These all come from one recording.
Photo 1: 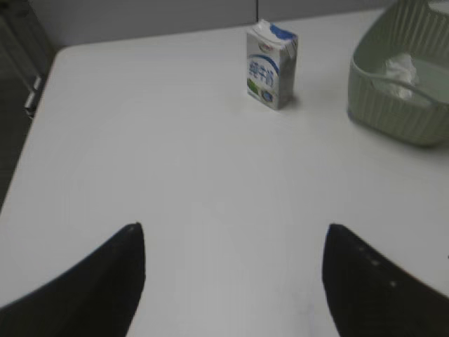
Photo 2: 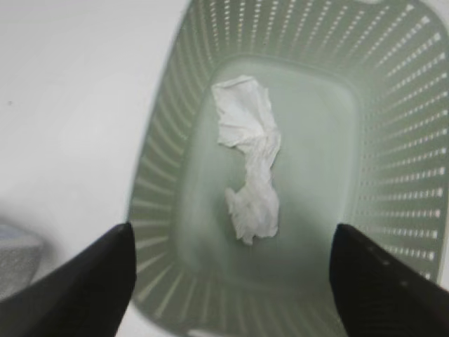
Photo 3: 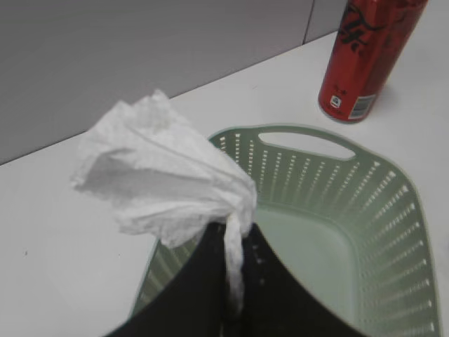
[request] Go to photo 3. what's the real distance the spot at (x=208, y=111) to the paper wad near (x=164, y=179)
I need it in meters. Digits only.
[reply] 0.269
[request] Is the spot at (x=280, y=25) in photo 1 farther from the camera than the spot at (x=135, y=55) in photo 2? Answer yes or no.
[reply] Yes.
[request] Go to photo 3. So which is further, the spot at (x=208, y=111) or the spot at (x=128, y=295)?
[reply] spot at (x=208, y=111)
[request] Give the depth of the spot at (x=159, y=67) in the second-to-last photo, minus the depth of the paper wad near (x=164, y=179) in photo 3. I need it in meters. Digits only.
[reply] 0.173
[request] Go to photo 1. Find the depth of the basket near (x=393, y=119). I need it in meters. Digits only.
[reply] 0.440
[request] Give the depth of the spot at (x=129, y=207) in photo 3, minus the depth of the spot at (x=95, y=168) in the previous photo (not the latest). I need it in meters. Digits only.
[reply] -0.145
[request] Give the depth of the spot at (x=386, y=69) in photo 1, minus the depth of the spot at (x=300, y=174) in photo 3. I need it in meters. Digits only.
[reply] 0.289
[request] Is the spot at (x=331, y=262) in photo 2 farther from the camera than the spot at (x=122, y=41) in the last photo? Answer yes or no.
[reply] No.
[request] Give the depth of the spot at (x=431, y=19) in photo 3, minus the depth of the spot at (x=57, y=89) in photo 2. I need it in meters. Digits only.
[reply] 0.217
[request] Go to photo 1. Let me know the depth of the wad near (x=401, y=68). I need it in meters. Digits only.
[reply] 0.542
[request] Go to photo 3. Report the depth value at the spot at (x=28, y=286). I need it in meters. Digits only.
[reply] 0.264
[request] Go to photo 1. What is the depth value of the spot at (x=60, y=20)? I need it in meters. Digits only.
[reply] 0.608
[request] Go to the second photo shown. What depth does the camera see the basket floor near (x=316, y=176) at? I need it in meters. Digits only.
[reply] 0.261
